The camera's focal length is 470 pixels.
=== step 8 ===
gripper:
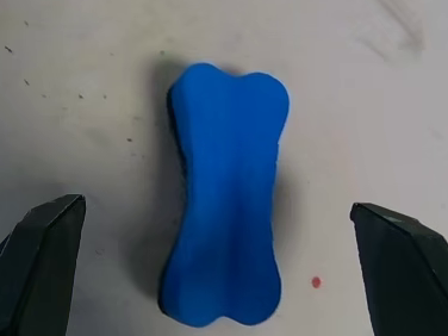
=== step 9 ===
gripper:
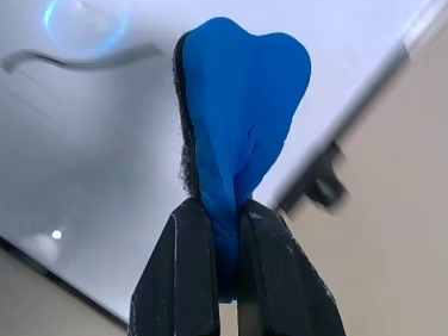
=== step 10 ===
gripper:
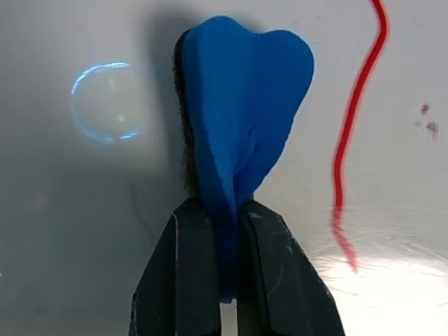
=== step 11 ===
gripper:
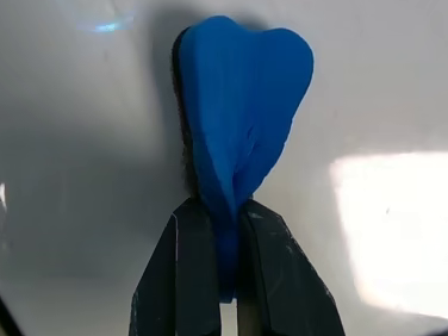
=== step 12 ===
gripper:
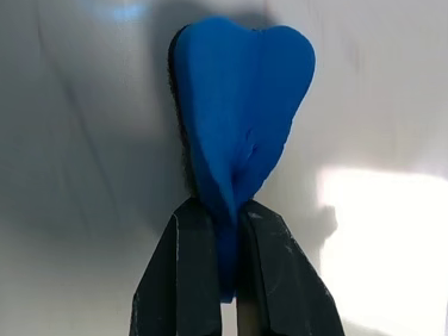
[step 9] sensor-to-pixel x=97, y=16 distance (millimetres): 176
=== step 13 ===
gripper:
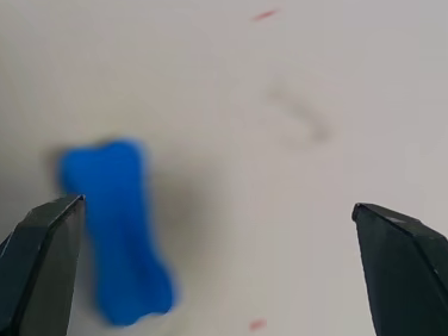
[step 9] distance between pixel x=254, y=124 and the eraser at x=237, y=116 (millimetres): 5
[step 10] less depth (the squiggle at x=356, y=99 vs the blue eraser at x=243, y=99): blue eraser
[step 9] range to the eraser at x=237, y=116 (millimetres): 117
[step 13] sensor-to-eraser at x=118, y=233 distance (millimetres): 177
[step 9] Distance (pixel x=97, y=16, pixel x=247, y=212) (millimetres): 108
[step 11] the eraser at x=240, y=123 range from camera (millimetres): 120
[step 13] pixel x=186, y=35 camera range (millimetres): 206
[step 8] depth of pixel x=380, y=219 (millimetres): 111
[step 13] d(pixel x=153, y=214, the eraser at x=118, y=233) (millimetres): 17
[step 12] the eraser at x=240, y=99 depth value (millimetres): 121
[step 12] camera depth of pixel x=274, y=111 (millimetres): 124
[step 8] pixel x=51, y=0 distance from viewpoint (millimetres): 126
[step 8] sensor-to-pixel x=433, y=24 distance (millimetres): 162
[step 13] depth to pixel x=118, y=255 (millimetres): 174
